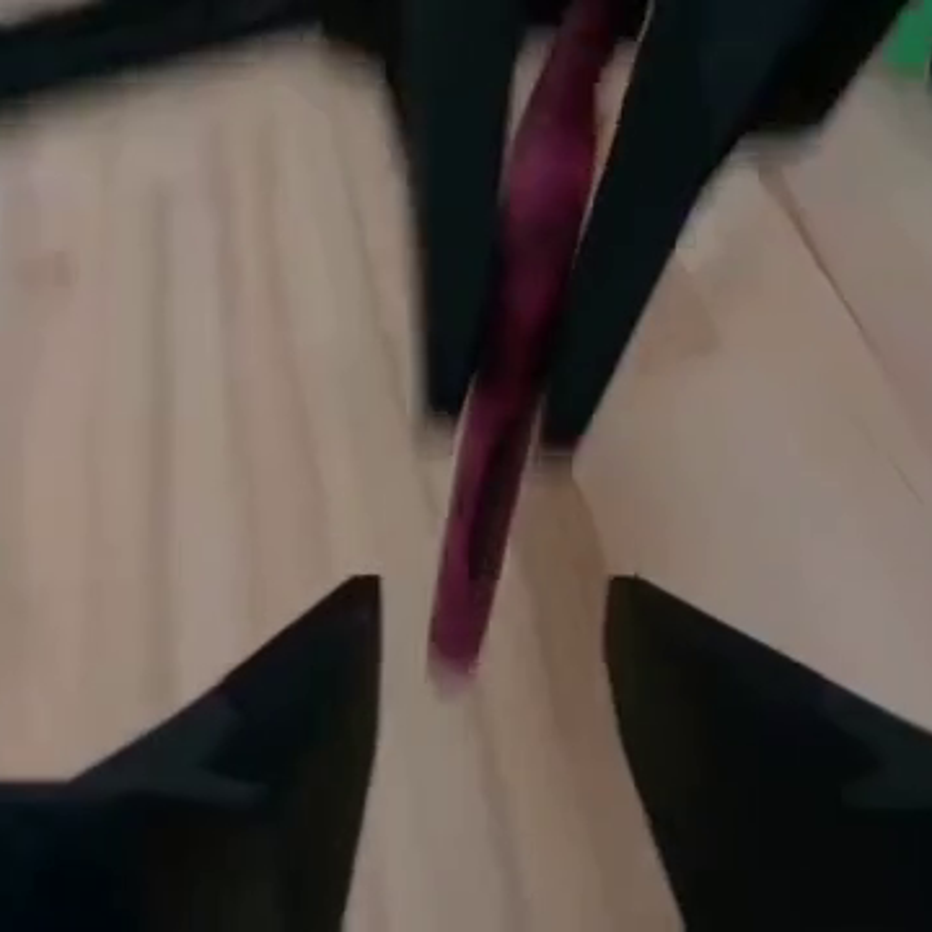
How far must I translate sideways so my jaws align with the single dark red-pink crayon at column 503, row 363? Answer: left by 0.2 cm
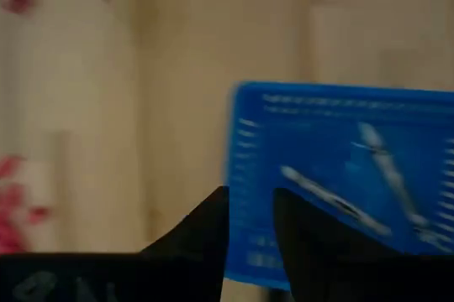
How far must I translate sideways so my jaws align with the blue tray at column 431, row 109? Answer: right by 10.2 cm
